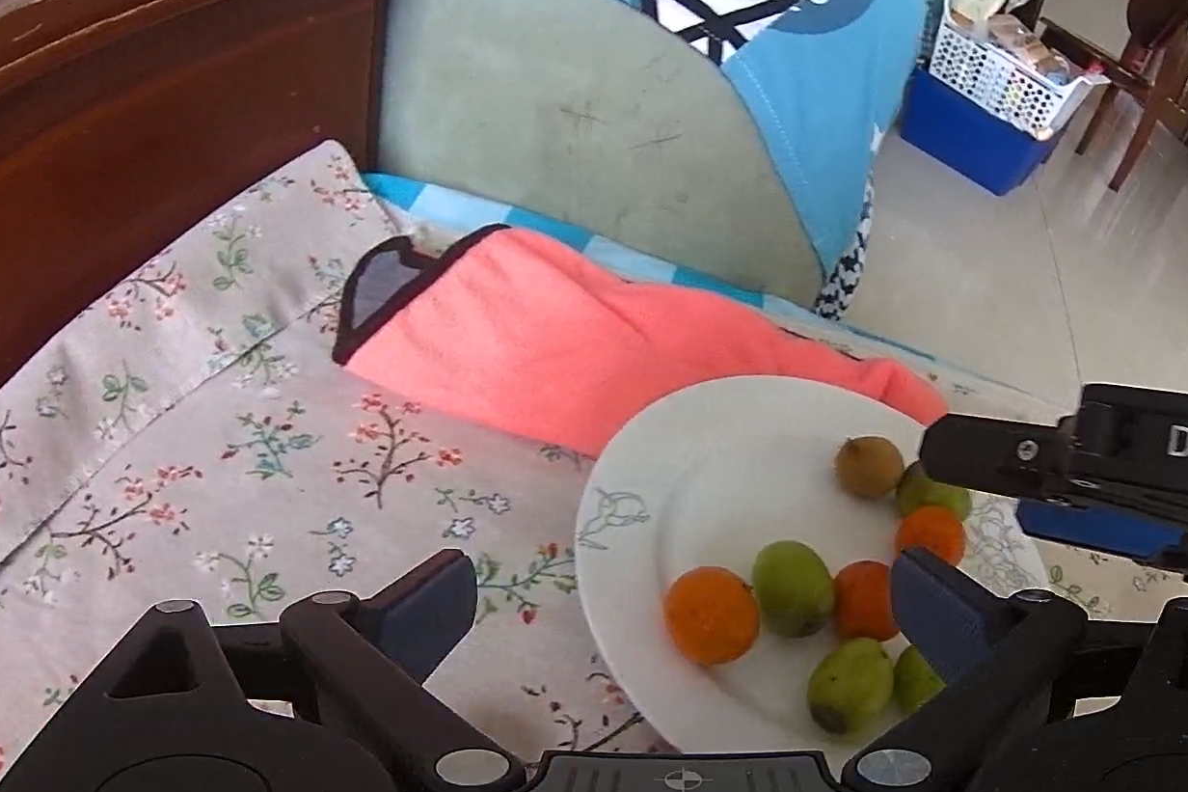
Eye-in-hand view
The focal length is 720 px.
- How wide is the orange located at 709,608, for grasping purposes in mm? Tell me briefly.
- Around 29 millimeters, I'd say.
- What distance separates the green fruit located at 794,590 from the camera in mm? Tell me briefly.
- 238 millimeters.
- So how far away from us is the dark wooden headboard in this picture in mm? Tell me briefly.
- About 206 millimeters.
